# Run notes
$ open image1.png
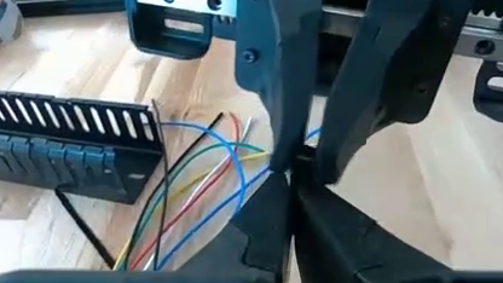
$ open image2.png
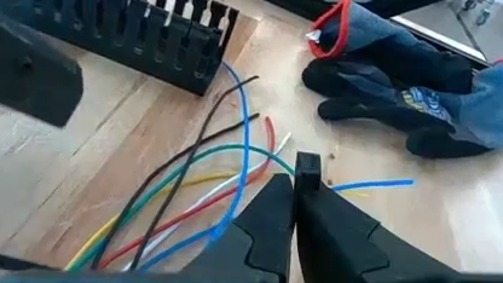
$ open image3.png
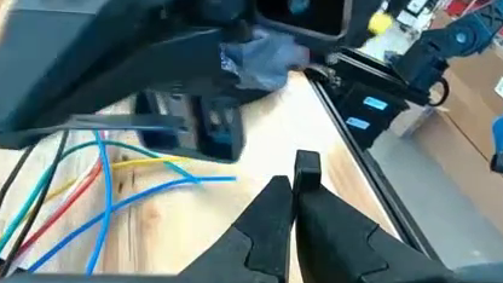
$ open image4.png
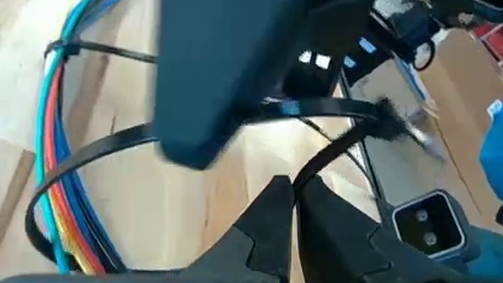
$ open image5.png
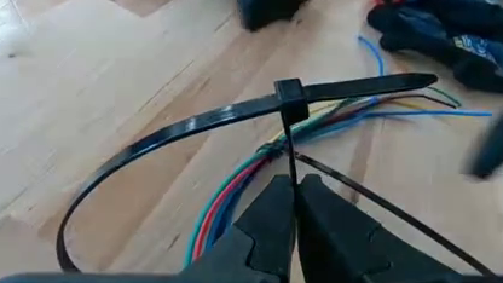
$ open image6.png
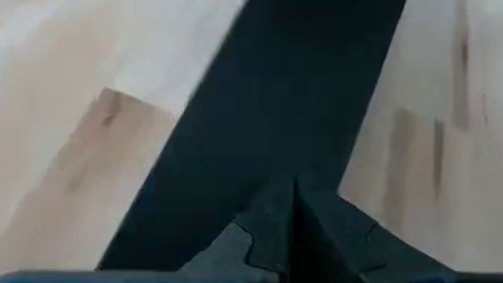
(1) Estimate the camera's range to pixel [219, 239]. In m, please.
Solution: 0.068
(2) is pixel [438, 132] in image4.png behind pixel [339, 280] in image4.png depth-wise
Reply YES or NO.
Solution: YES
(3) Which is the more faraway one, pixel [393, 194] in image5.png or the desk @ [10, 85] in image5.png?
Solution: pixel [393, 194] in image5.png
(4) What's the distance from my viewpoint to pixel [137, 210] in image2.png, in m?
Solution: 0.188
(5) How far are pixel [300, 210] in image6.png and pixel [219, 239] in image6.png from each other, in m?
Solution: 0.027
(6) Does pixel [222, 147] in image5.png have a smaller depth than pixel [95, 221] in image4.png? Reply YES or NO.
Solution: NO
